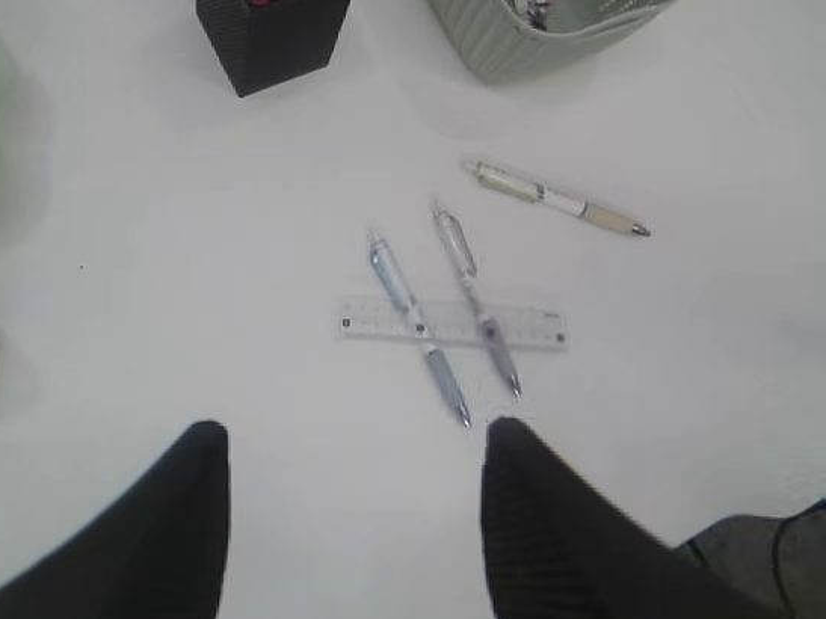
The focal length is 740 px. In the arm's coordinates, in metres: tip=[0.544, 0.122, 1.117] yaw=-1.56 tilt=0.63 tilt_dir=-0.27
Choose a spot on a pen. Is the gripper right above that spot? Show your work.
Pen: pixel (384, 264)
Spot straight below the gripper: (233, 460)
Gap right in the image ~ 0.094 m
Gap up in the image ~ 0.128 m
Image right, in the arm's axes = (cos(yaw), sin(yaw)) = (cos(-1.56), sin(-1.56)) = (0.011, -1.000)
Image up, in the arm's axes = (-sin(yaw), cos(yaw)) = (1.000, 0.011)
Move = gap right * image right + gap up * image up = 0.094 * (0.011, -1.000) + 0.128 * (1.000, 0.011) = (0.129, -0.093) m
Goal = tip + move = (0.544, 0.122) + (0.129, -0.093) = (0.673, 0.029) m
Distance to move = sqrt(0.129**2 + (-0.093)**2) = 0.159 m
Lined up (within 0.02 m)? 0.159 >= 0.02, so no
